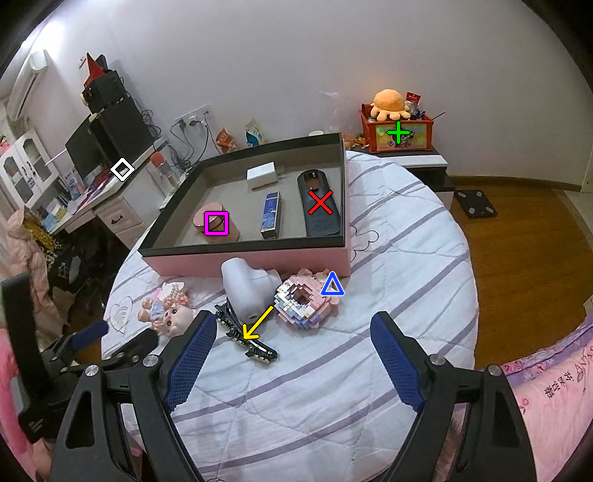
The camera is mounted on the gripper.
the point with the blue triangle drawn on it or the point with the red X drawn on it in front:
point with the blue triangle drawn on it
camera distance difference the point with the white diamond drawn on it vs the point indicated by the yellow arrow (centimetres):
72.3
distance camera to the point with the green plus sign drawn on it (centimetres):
83.9
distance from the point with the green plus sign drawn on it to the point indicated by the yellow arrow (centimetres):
103.2
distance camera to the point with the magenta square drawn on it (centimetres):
26.9
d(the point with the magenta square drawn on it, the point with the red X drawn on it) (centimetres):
13.5
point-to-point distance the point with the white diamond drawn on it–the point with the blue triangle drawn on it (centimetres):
129.5
